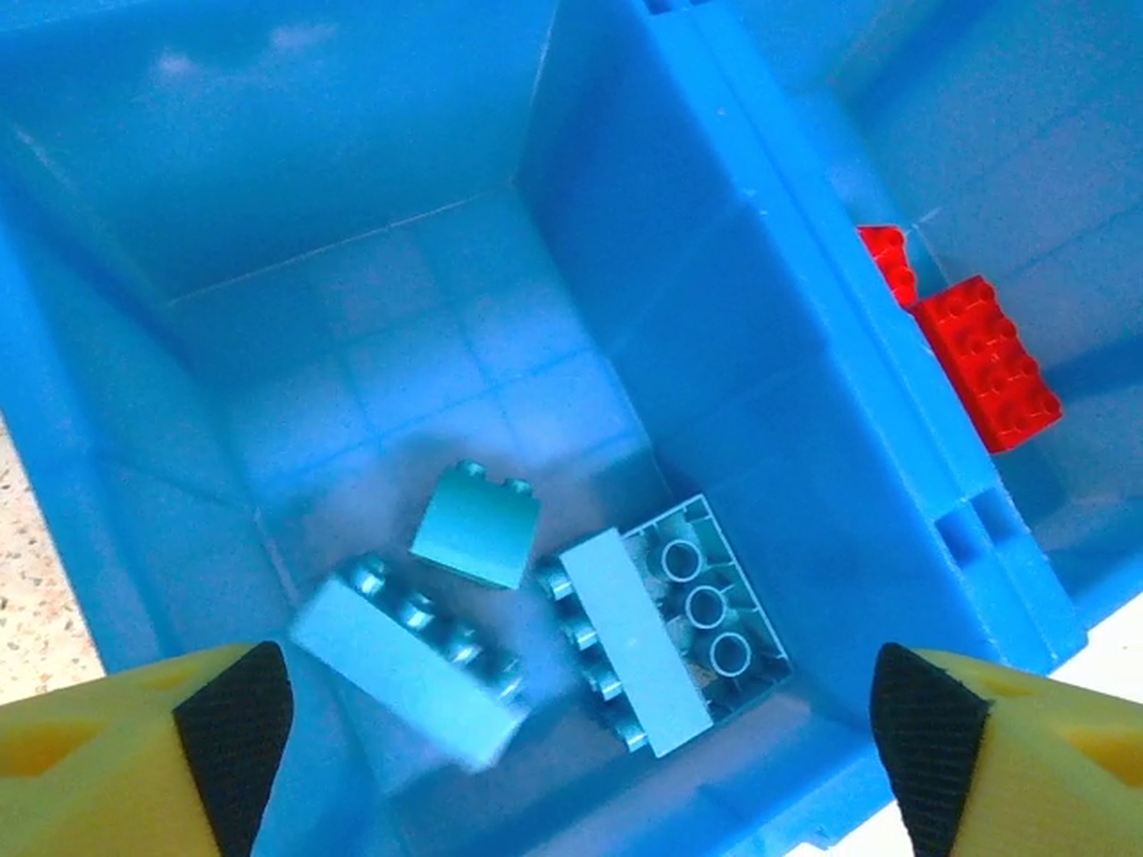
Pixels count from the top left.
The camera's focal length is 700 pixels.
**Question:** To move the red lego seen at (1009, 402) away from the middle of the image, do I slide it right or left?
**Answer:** Right.

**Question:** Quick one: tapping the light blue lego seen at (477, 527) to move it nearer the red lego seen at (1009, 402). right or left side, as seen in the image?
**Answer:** Left.

